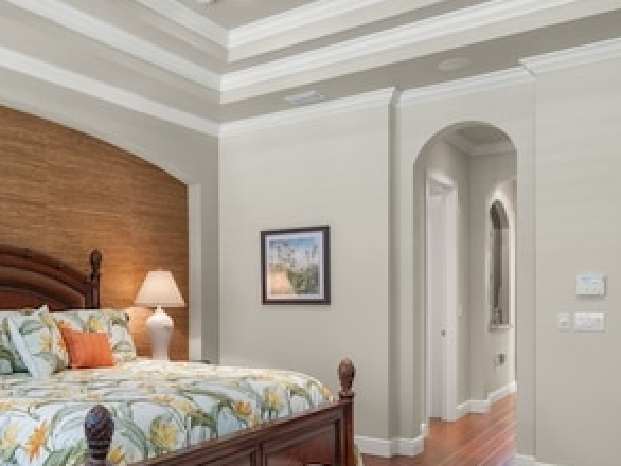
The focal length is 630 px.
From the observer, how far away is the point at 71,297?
14.4 ft

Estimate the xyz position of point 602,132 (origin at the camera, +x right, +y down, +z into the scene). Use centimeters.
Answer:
(180, -60, 452)

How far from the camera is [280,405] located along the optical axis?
2.98 m

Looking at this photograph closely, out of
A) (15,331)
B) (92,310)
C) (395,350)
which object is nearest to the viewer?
(15,331)

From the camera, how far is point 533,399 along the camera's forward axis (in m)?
4.62

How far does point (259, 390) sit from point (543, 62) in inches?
122

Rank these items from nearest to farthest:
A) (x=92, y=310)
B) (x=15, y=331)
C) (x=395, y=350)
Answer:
(x=15, y=331) < (x=92, y=310) < (x=395, y=350)

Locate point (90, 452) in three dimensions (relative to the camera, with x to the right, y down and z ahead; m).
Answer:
(-0.72, 0.72, 1.92)

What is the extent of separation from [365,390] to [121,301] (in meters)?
2.11

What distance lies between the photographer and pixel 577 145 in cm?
459

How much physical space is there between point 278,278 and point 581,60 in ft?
8.75

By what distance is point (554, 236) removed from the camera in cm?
459

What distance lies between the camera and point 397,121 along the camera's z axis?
211 inches

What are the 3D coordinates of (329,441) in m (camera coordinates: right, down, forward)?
(0.09, 1.12, 3.35)

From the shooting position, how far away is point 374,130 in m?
5.29

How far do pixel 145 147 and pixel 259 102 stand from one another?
3.30 ft

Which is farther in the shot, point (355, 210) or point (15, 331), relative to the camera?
point (355, 210)

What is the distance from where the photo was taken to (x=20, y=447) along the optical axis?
2.08 meters

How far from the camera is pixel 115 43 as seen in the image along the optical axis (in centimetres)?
421

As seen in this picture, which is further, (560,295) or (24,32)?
(560,295)

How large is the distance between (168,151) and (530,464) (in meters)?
3.64

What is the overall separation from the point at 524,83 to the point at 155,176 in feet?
9.49
